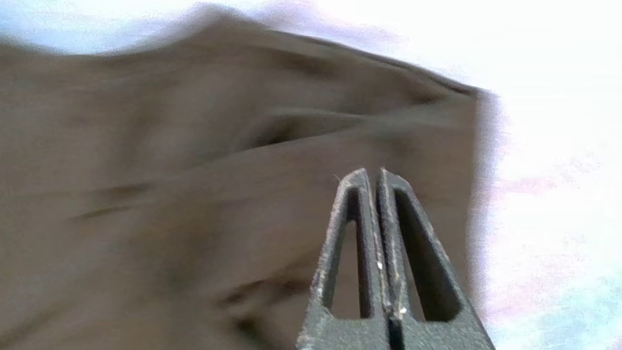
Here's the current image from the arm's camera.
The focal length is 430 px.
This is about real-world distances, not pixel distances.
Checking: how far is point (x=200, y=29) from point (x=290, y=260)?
140 millimeters.

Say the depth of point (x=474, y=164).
208 millimeters.

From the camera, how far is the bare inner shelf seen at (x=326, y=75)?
Bare inner shelf not visible.

